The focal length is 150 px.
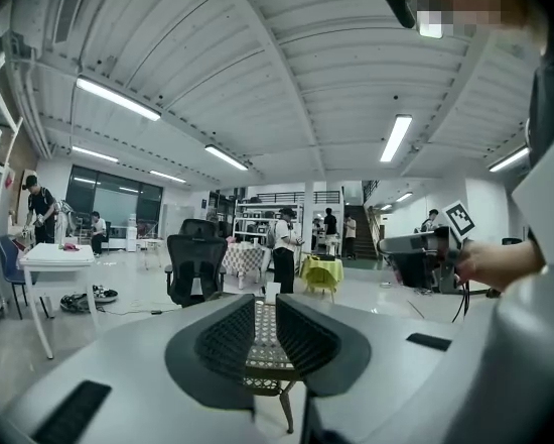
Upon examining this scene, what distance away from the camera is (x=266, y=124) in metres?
2.337

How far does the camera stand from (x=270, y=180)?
484.7 centimetres

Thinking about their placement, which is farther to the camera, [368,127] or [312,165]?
[312,165]

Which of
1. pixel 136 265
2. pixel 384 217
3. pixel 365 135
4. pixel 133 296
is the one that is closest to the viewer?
pixel 133 296

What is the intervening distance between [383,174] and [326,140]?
204.8 centimetres

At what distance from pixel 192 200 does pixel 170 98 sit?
15.459 ft

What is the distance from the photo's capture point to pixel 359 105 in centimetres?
169.6

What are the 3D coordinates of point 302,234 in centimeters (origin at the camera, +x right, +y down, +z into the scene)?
(72.8, 35.8, 426.8)

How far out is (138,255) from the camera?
3660 millimetres

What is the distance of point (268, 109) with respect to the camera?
1967 mm

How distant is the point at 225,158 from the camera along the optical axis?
114.57 inches

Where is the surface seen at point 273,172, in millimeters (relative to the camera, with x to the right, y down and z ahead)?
(-101, -1556, 4574)

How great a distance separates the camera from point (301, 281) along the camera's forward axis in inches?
136.36

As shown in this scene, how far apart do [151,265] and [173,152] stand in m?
2.971

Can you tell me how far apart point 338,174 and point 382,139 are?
1677mm

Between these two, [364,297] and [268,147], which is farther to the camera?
[268,147]

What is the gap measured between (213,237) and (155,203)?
17.557 feet

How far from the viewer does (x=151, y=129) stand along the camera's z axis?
2.121 metres

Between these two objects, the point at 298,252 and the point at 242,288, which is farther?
the point at 298,252

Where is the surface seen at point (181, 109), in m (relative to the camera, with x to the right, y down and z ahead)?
(-1.478, -1.781, 1.787)

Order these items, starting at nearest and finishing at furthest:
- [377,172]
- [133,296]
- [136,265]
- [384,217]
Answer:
1. [133,296]
2. [136,265]
3. [377,172]
4. [384,217]

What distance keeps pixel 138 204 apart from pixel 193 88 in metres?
4.873

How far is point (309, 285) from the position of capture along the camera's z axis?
2.549m
